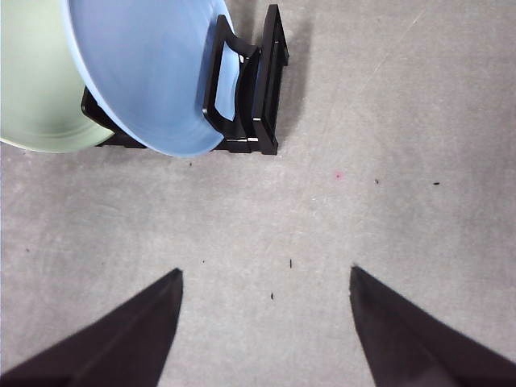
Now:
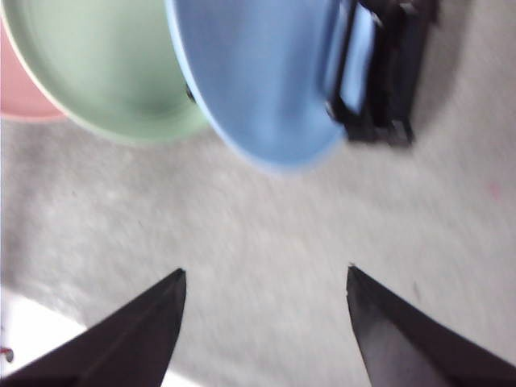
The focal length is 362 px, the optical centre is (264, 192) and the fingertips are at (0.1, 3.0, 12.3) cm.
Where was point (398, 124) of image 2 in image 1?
[262, 130]
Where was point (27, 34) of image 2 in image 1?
out of view
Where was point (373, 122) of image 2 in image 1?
[246, 133]
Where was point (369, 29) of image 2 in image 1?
[237, 65]
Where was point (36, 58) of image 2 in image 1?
out of view
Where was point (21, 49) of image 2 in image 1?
out of view
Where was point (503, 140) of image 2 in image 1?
[341, 142]
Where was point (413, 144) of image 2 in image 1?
[278, 151]
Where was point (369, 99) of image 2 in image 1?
[241, 115]
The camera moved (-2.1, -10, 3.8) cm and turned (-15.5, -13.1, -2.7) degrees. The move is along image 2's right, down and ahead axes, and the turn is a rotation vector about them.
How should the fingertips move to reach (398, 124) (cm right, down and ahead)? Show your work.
In image 1: (262, 130)
Lens distortion: small
Corrected for the turn = (262, 130) rotated by (15.5, 13.1, 2.7) degrees = (356, 20)
Shift in y = 20 - 124 = -104 px
Pixels from centre = 20 - 192 = -172 px
Depth = (focal length * move down - pixels from centre * move ahead) / shift = (362 * (-10) - (-172) * 3.8) / (-104) = (-3620 - (-653.6)) / (-104) = -2966.4 / (-104) = 28.5 cm
Right of the camera = (x - centre x) * depth / focal length = (398 - 264) * 28.5 / 362 = 10.5 cm
Down from the camera = (y - centre y) * depth / focal length = (124 - 192) * 28.5 / 362 = -5.4 cm
Offset = (right, down, depth) - fingertips = (10.5, -5.4, 28.5) - (0.1, 3.0, 12.3) = (10.4, -8.4, 16.2) cm
Between the fingers? no
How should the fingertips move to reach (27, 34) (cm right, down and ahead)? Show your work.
In image 1: out of view, so can't triangulate
Depth by eye ≈ 26.1 cm
Right of the camera = (x - centre x) * depth / focal length = (27 - 264) * 26.1 / 362 = -17.1 cm
Down from the camera = (y - centre y) * depth / focal length = (34 - 192) * 26.1 / 362 = -11.4 cm
Offset = (right, down, depth) - fingertips = (-17.1, -11.4, 26.1) - (0.1, 3.0, 12.3) = (-17.2, -14.4, 13.8) cm
Between the fingers? no
